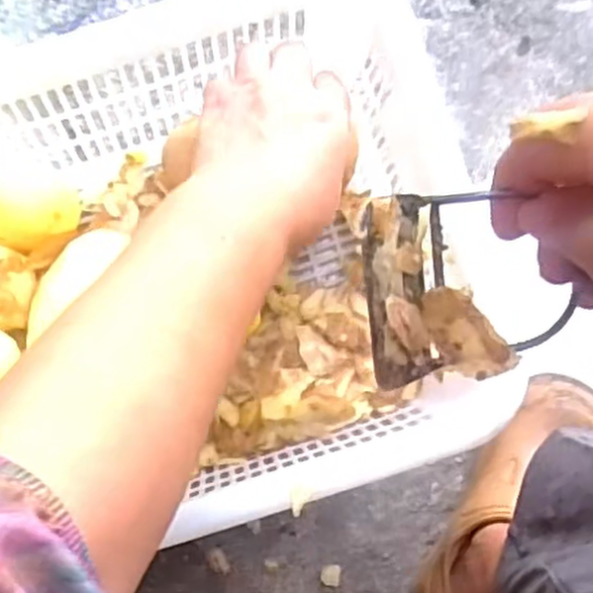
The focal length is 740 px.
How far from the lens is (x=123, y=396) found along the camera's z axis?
0.817 ft

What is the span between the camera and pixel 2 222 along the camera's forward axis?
1.443 feet

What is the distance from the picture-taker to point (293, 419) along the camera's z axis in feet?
1.453

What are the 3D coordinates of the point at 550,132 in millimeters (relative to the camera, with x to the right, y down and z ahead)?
(68, -43, 220)

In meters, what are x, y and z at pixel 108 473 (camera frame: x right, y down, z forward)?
(-0.061, 0.058, 0.232)

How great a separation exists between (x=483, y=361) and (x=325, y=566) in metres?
0.477

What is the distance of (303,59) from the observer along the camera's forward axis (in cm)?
43.7

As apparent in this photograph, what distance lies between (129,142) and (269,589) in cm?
41.5

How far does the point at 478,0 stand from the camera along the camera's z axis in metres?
0.820

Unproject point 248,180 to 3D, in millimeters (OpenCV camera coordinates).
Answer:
(-24, -54, 370)

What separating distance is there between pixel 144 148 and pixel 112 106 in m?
0.045

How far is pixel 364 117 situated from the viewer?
0.465m

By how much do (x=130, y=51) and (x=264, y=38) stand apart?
0.076 metres

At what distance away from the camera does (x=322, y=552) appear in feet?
2.199

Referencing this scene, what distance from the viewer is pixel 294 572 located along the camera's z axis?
665mm

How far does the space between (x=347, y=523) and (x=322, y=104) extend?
0.407 meters

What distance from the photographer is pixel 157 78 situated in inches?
17.82
